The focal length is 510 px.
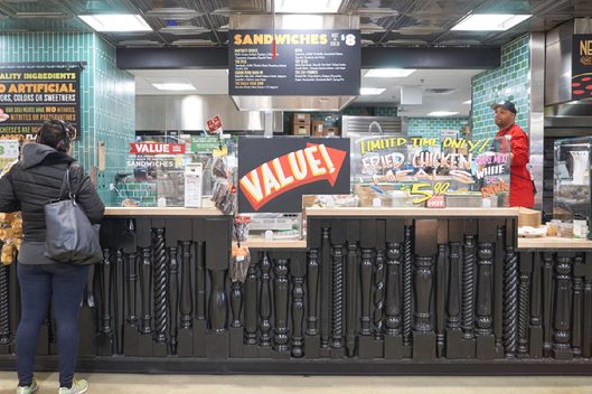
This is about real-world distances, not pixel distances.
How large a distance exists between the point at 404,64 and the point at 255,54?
98.7 inches

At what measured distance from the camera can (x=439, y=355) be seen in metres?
3.43

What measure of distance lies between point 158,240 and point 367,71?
16.5ft

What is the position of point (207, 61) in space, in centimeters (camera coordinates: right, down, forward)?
(-119, -183, 676)

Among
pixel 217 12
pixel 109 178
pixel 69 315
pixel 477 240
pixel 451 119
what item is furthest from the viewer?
pixel 451 119

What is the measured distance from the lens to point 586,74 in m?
5.74

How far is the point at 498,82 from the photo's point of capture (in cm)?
702

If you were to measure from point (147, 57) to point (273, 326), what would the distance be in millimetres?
4702

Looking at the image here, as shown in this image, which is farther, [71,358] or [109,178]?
[109,178]

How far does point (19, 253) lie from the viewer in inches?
111

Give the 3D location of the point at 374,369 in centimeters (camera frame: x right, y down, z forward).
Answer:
(51, 113, 340)

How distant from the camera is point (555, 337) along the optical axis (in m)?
3.48

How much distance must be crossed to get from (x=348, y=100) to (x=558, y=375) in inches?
138

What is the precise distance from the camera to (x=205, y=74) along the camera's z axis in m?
7.58

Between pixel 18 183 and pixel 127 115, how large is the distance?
481 cm

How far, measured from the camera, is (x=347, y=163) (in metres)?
3.41

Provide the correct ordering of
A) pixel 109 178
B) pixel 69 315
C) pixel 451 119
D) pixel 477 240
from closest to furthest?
pixel 69 315 < pixel 477 240 < pixel 109 178 < pixel 451 119

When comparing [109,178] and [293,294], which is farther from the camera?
[109,178]

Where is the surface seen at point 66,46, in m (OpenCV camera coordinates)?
(-2.75, -1.80, 5.92)

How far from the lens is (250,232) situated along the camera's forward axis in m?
3.93

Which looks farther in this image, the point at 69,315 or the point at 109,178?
the point at 109,178

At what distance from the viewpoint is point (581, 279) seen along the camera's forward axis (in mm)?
3482

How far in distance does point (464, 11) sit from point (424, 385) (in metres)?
3.78
